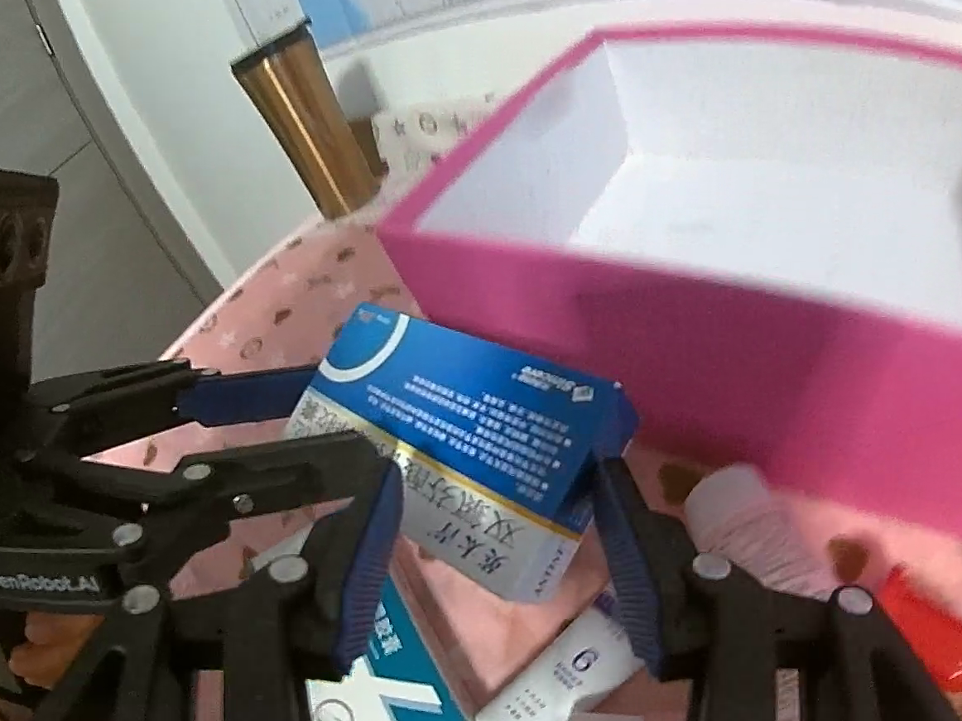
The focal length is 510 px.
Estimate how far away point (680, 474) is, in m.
0.20
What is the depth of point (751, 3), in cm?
25.5
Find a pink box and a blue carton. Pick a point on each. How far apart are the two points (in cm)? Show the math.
Pink box: at (843, 263), depth: about 23.2 cm
Blue carton: at (493, 435), depth: about 12.8 cm
Offset in the image plane: about 20.5 cm
Depth offset = 23.2 - 12.8 = 10.4 cm
Straight-line distance = sqrt(offset in the image plane^2 + depth offset^2) = sqrt(20.5^2 + 10.4^2) = 23.0 cm
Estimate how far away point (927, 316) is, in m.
0.19
